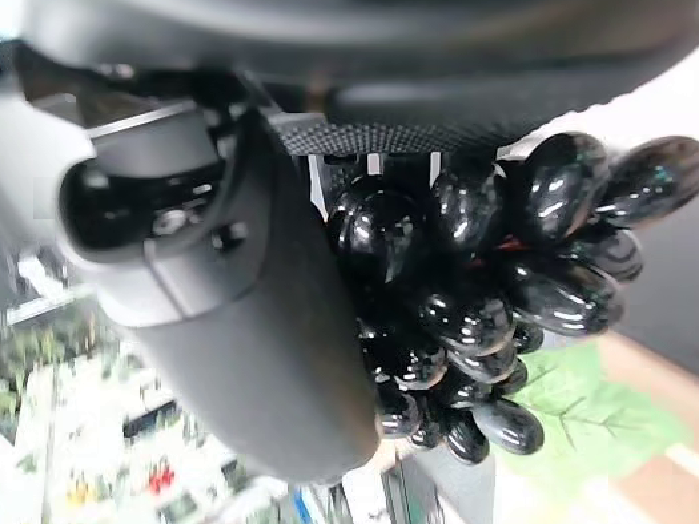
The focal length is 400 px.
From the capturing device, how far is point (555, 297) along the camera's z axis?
0.09 m

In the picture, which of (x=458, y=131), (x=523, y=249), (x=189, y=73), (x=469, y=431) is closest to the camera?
(x=189, y=73)

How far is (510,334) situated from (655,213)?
4.5cm

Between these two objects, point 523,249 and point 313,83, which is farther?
point 523,249

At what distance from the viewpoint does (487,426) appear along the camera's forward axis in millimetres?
124

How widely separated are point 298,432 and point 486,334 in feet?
0.15

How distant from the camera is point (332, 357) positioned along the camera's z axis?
71 mm

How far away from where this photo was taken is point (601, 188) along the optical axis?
8.9cm

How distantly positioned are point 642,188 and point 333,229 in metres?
0.07

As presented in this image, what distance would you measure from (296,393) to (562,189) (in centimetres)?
6.9

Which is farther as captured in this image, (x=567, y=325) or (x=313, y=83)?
(x=567, y=325)

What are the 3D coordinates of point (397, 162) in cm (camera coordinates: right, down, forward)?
(1.3, -2.6, 10.7)

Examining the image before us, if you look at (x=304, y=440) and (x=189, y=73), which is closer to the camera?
(x=189, y=73)

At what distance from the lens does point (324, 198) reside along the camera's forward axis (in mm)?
122

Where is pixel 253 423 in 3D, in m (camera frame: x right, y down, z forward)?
(-0.016, 0.028, 0.068)

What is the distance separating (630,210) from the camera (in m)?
0.09

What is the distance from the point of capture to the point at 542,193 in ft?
0.29

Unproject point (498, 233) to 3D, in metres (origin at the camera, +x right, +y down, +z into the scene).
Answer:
(0.034, -0.007, 0.092)

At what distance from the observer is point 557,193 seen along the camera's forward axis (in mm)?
87

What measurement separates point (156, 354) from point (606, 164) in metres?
0.10

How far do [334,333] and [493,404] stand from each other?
0.08m

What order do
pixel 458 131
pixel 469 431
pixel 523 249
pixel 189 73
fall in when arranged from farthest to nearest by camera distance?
1. pixel 469 431
2. pixel 523 249
3. pixel 458 131
4. pixel 189 73

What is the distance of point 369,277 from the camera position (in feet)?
0.32
